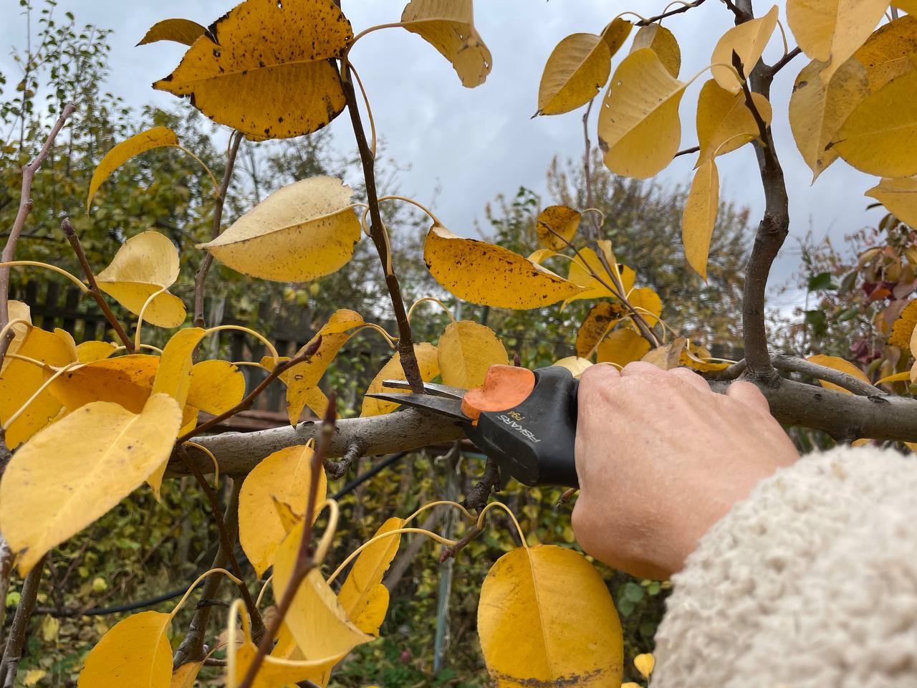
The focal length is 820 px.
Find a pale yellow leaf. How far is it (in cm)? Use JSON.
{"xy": [291, 232], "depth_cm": 32.5}
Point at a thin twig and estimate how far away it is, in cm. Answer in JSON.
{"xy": [382, 241], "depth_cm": 33.6}
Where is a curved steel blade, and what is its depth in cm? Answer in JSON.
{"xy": [425, 403], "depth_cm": 38.4}
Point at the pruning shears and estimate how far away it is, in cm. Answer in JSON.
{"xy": [511, 420], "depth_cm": 38.9}
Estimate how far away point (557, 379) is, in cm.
40.6
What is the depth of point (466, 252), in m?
0.347
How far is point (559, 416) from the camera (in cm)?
38.9
